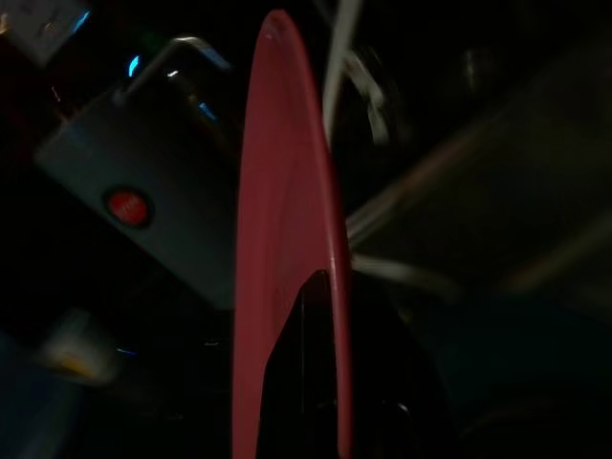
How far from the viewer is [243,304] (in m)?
0.230

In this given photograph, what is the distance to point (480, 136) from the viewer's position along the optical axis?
413 millimetres

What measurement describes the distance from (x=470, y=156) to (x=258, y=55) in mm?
323

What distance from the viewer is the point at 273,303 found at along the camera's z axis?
20.1cm

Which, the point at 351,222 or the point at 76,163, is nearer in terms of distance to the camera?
the point at 76,163

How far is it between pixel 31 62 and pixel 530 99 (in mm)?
527

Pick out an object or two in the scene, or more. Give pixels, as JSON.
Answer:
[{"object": "plate", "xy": [287, 240]}]

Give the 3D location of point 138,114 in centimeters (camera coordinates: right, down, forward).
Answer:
(-15.8, -10.1, 36.1)

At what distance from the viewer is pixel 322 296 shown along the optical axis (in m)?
0.081

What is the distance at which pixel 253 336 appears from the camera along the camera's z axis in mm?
218

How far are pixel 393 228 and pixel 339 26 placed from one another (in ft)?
0.704

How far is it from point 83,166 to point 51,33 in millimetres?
158

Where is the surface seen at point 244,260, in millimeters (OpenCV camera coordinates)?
(-37, 23, 231)

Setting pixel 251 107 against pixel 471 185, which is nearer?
pixel 251 107

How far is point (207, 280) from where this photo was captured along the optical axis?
42.7cm

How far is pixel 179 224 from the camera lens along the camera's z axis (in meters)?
0.392

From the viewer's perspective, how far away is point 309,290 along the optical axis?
0.083m

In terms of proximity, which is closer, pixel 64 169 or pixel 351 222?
pixel 64 169
